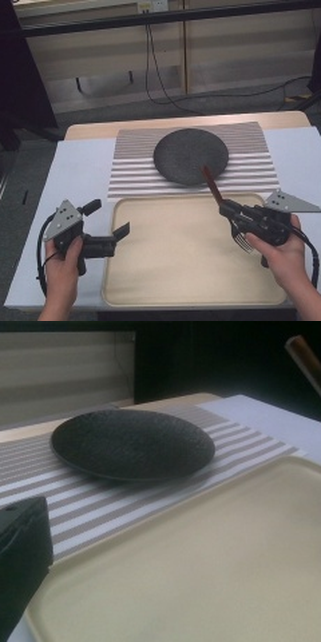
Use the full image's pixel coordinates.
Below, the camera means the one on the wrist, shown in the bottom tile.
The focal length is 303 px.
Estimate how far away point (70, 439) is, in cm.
38.5
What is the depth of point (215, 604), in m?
0.217
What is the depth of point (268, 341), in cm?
102.0
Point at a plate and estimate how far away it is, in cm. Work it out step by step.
Location: (133, 447)
Edges: (50, 441), (214, 449)
Size in pixels = sqrt((214 - 50)^2 + (449 - 441)^2) = 164 px
Actual size: about 20.2 cm
Distance from the camera = focal length * actual size / size in pixels = 303 * 20.2 / 164 = 37.3 cm
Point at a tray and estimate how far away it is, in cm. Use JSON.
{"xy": [229, 551], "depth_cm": 26.3}
